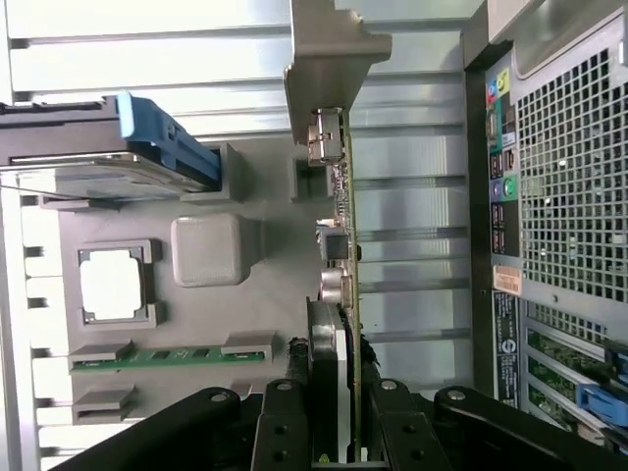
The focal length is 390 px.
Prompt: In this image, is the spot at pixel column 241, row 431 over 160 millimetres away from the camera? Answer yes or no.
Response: No

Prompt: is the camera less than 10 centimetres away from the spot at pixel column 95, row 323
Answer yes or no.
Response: No

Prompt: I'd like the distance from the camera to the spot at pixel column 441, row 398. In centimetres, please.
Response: 10.0 centimetres

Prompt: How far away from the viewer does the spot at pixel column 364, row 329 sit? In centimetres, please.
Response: 30.2 centimetres

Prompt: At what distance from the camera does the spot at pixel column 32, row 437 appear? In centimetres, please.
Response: 30.5 centimetres

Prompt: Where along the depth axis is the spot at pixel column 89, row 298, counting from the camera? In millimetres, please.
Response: 278 millimetres

